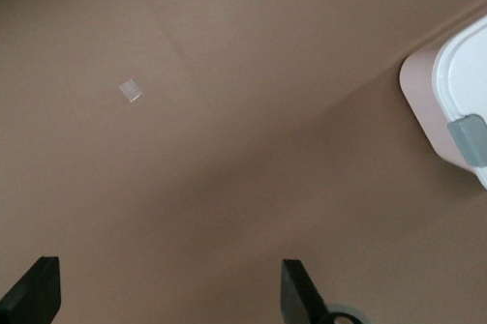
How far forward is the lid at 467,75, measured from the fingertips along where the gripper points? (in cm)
Something like 28.3 cm.
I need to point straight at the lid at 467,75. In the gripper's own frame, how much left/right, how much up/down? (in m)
It's 0.329 m right and 0.097 m up in the gripper's frame.
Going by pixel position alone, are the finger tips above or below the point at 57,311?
In the camera image, the finger tips are above the point at 57,311.
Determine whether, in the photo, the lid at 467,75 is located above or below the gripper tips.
The lid at 467,75 appears above the gripper tips in the photo.
